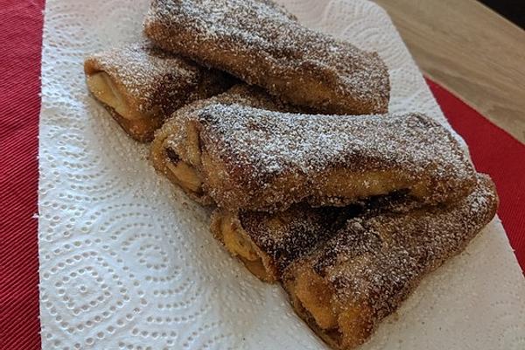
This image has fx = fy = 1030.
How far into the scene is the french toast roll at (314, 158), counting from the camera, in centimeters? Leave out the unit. 34.9
